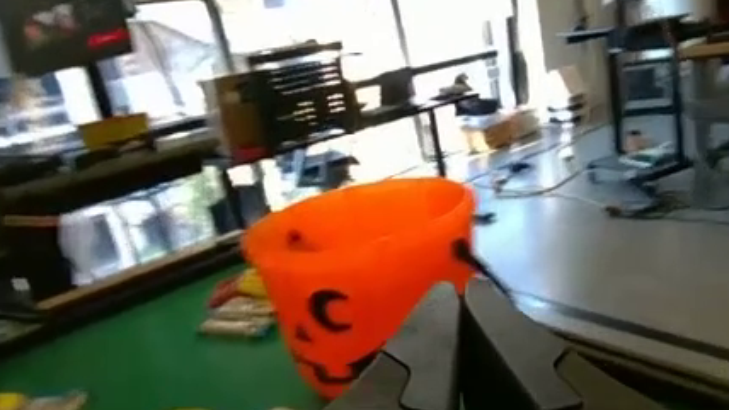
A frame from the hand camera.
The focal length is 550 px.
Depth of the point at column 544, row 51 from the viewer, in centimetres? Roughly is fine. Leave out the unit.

501

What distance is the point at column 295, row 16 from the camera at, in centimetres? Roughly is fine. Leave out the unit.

406

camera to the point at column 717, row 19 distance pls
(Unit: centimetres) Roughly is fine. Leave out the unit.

276

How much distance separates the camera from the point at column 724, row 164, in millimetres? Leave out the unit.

3037

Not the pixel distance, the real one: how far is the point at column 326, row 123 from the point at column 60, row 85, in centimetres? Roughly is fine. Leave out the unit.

172

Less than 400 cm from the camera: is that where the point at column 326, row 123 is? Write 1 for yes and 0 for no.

1

